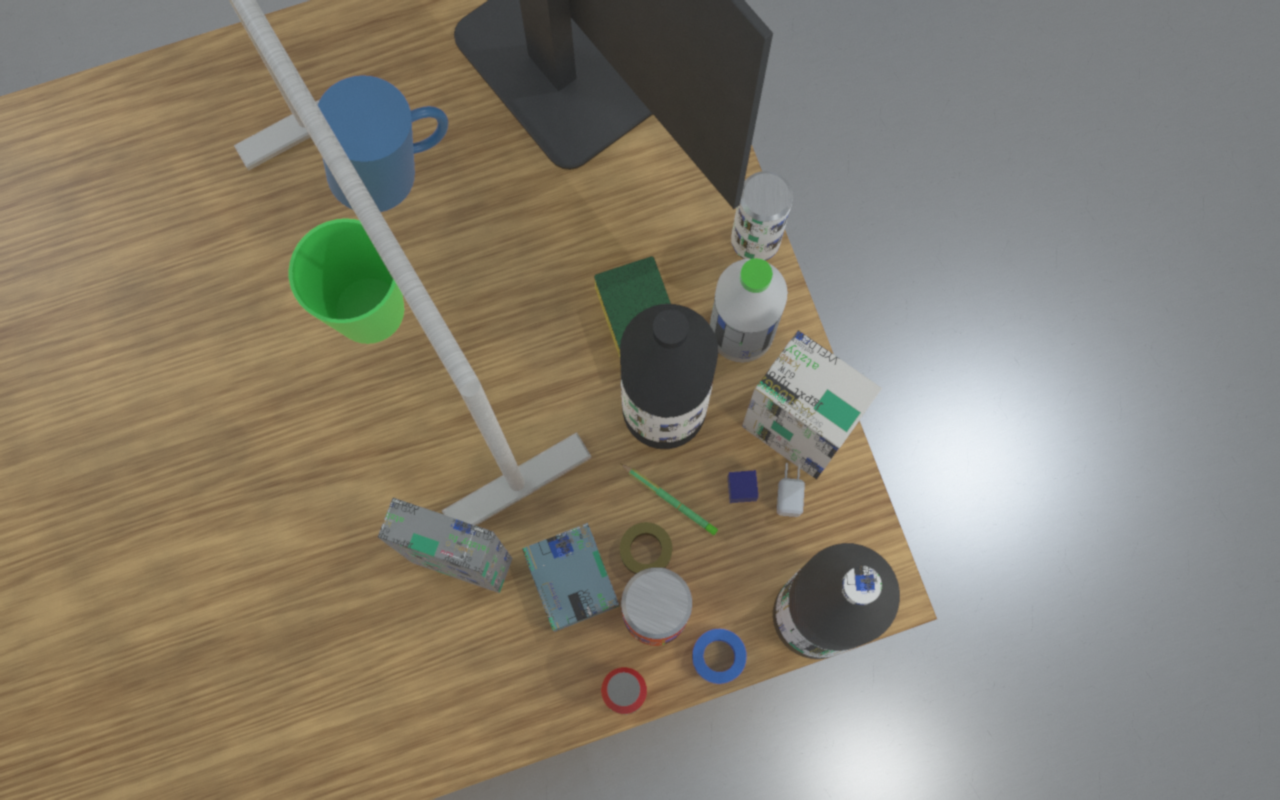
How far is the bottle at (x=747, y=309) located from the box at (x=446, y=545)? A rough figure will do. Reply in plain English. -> My estimate is 0.4 m.
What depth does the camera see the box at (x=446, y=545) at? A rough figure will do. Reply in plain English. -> It's roughly 1.3 m from the lens.
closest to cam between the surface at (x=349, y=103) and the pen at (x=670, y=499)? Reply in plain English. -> It looks like the surface at (x=349, y=103) is nearer.
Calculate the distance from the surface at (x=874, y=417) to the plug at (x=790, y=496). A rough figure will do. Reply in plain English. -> ~0.9 m
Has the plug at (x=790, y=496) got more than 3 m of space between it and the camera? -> no
